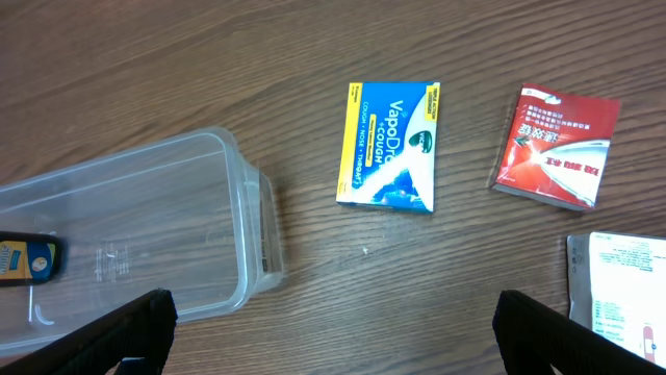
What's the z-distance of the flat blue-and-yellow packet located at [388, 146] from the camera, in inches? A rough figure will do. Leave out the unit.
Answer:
11
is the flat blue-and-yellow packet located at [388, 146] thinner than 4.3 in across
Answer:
yes
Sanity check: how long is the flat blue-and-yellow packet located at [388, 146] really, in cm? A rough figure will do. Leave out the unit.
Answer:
11
